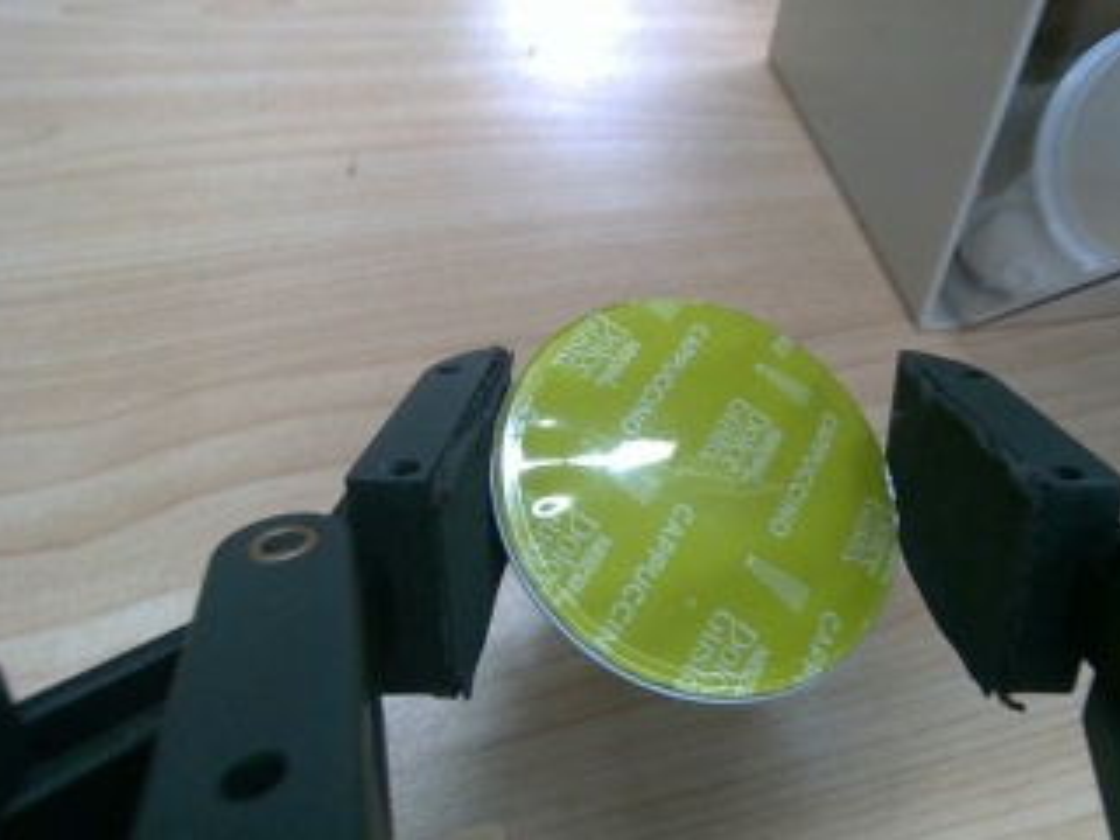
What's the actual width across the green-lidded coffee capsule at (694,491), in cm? 4.7 cm
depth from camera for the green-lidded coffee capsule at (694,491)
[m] 0.082 m
